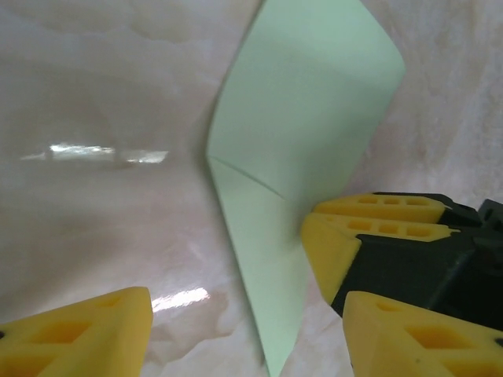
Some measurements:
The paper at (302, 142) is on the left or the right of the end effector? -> right
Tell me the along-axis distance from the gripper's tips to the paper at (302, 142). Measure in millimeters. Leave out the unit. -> 82
